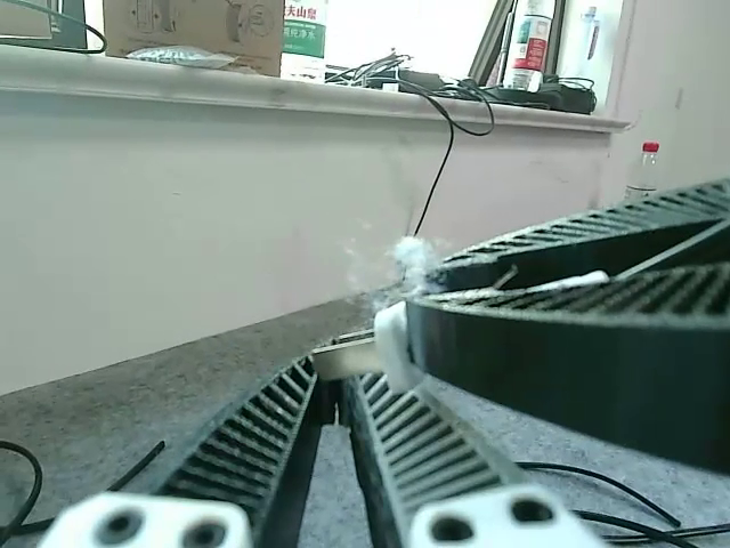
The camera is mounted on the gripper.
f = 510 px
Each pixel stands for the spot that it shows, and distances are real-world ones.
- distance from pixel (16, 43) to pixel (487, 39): 677 mm.
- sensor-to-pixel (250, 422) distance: 97 mm.
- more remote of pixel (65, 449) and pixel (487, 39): Pixel (487, 39).
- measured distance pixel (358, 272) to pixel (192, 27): 333 mm.
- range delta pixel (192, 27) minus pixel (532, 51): -400 mm.
